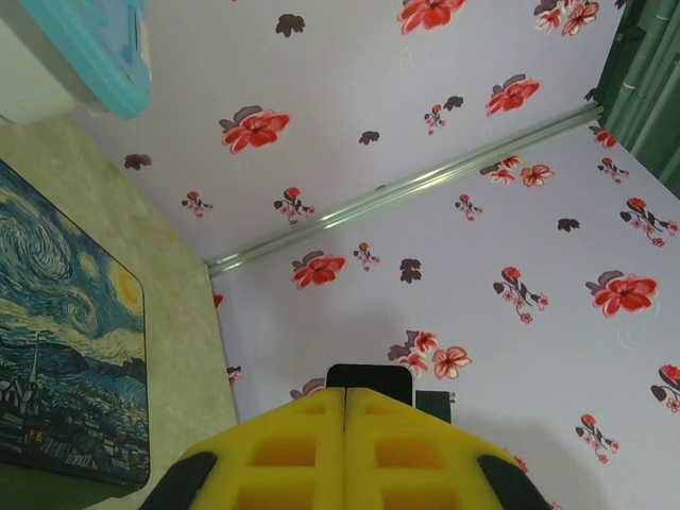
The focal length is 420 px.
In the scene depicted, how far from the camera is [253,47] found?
59.5cm

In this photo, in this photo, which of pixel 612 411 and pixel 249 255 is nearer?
pixel 612 411

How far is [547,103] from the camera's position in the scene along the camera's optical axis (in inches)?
35.46

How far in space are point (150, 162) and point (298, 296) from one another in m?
0.378

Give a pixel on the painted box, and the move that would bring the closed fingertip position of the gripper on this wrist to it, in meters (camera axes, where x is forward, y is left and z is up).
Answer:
(64, 351), offset (0.150, 0.165, -0.027)

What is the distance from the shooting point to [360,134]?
31.21 inches

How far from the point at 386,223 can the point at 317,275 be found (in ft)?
0.622

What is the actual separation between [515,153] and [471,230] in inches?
8.94

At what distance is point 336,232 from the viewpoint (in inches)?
36.58

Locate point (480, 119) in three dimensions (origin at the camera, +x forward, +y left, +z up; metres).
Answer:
(0.873, -0.296, 0.284)

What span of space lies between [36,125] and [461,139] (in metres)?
0.751

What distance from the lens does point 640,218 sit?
808mm

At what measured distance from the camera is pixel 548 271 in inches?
31.31

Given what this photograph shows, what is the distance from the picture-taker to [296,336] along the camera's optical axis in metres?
0.825

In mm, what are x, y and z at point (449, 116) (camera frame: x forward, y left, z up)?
(835, -221, 278)

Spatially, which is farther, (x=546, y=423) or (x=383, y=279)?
(x=383, y=279)

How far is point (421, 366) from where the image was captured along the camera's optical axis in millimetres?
753
